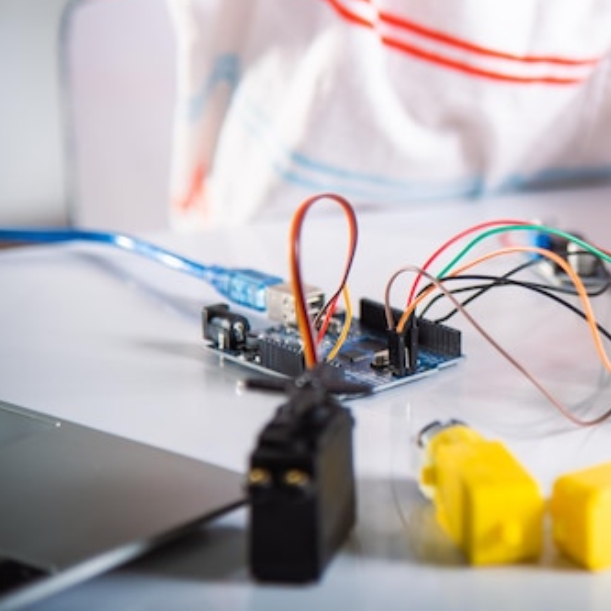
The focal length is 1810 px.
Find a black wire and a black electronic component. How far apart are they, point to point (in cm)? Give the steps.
Black wire: at (571, 307), depth ~ 63.1 cm
Black electronic component: at (353, 355), depth ~ 58.7 cm
Offset in the image plane ~ 7.3 cm
Depth offset = 63.1 - 58.7 = 4.4 cm
Distance = sqrt(offset in the image plane**2 + depth offset**2) = sqrt(7.3**2 + 4.4**2) = 8.5 cm
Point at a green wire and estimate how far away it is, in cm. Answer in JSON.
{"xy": [578, 243], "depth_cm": 64.4}
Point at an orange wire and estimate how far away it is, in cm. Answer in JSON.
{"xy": [586, 316], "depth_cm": 62.8}
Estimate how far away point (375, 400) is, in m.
0.57
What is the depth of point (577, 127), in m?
0.87
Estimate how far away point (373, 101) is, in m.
0.82
